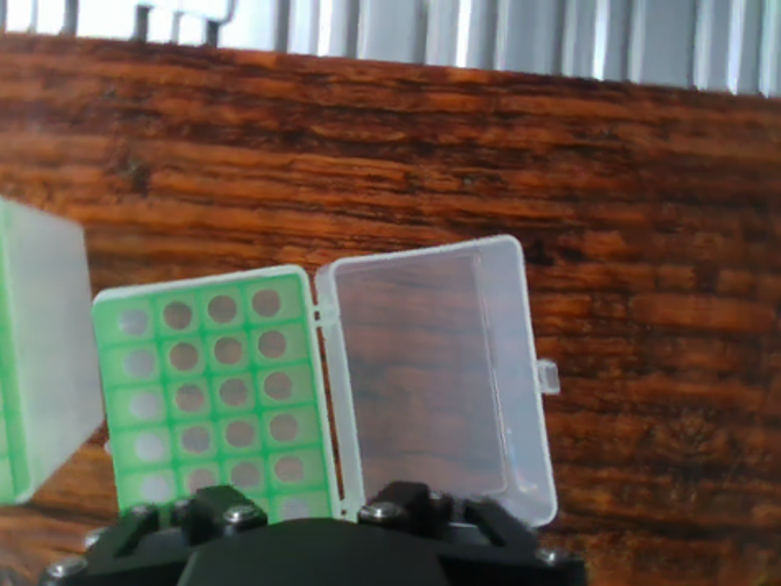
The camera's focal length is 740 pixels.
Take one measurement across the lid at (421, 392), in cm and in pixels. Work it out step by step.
Real size ≈ 9.9 cm
Edge pixels: (334, 404), (555, 376)
Size in the image = √((555 − 334)² + (404 − 376)²) = 223 px
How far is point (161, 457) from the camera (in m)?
0.29
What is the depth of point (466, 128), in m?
0.43
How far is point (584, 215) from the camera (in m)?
0.43
